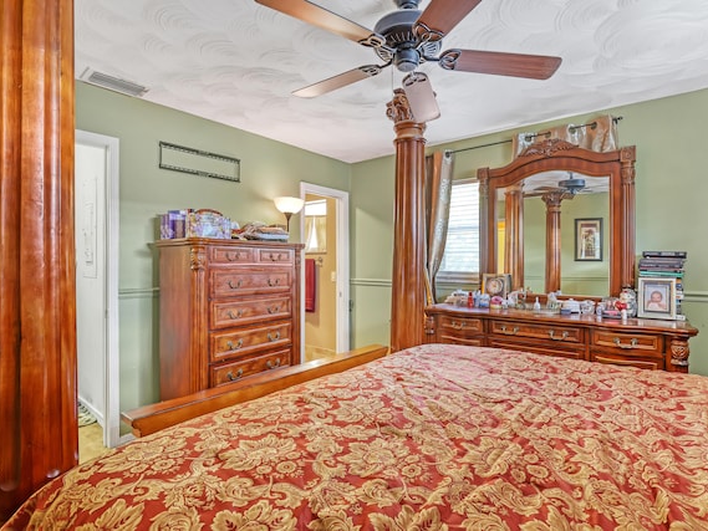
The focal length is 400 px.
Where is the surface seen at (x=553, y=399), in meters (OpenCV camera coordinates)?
(0.64, 0.43, 1.28)

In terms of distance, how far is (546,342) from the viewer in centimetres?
276

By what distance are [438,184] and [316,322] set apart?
2.31 metres

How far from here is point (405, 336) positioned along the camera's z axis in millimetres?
2948

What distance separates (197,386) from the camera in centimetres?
267

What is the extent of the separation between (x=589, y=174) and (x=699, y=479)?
2.79 m

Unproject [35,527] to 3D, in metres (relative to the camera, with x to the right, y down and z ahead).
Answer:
(-0.62, 0.51, 0.80)

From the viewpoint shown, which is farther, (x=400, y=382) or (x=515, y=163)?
(x=515, y=163)

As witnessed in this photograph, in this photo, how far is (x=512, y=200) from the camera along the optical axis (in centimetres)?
346

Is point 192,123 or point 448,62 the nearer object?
point 448,62

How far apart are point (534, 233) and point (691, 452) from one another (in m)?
2.62

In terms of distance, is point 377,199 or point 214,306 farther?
point 377,199

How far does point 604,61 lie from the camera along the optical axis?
2.36 metres

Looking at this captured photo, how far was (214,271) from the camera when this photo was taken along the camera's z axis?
2.75 metres

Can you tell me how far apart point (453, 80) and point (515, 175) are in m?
1.17

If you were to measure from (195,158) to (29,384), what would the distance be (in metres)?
2.75

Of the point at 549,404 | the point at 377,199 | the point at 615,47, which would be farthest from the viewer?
the point at 377,199

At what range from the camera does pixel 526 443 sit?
3.19ft

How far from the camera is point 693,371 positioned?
275 centimetres

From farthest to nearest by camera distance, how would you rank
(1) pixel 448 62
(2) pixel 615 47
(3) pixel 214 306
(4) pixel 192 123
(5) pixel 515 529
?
(4) pixel 192 123 → (3) pixel 214 306 → (2) pixel 615 47 → (1) pixel 448 62 → (5) pixel 515 529

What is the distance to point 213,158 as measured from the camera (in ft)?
11.3

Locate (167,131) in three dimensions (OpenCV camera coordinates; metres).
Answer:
(-1.44, -1.04, 3.13)

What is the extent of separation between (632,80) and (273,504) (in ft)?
10.4
